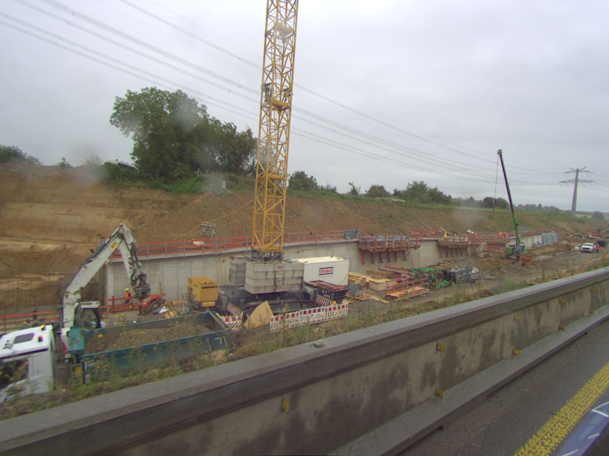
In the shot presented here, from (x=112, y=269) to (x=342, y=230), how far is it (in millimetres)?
26130

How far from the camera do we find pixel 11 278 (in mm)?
35288

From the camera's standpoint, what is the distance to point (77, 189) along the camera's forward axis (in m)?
50.2

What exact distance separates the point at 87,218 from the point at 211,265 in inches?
842

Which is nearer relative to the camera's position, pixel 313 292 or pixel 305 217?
pixel 313 292

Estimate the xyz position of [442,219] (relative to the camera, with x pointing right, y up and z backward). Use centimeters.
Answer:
(2808, 175, -7727)

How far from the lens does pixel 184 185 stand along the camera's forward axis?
168ft

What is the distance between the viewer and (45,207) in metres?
47.5

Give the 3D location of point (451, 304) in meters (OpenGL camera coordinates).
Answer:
(12.14, -6.05, -31.31)

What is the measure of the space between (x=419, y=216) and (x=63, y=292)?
210ft

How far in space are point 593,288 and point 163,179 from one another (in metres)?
56.8

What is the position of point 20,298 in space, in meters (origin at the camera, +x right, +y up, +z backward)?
(-23.89, -5.74, -31.66)

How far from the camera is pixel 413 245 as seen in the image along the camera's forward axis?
5296 centimetres

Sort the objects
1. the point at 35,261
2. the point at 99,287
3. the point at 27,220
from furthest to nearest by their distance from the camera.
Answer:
the point at 27,220, the point at 35,261, the point at 99,287

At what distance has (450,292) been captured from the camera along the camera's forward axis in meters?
35.8

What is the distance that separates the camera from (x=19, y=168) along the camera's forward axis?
5065 cm

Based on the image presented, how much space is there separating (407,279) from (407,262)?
17459mm

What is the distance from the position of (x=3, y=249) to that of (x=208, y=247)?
22.1m

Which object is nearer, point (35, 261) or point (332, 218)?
point (35, 261)

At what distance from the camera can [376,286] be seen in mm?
36233

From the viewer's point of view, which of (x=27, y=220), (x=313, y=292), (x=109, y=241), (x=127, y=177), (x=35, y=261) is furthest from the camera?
(x=127, y=177)

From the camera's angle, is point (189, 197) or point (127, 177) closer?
point (189, 197)

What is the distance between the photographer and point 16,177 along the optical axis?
49.8m
